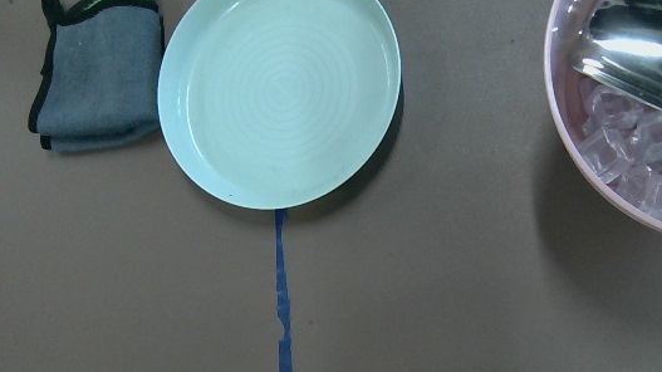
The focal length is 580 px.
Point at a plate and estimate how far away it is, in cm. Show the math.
Pixel: (279, 83)
Endpoints: (158, 90), (398, 90)
Apparent size = 398 - 158 = 240 px
Real size: about 18.4 cm
Distance from the camera = focal length * real size / apparent size = 580 * 18.4 / 240 = 44.5 cm
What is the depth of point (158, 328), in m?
0.44
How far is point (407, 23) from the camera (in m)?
0.42
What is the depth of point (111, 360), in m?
0.45
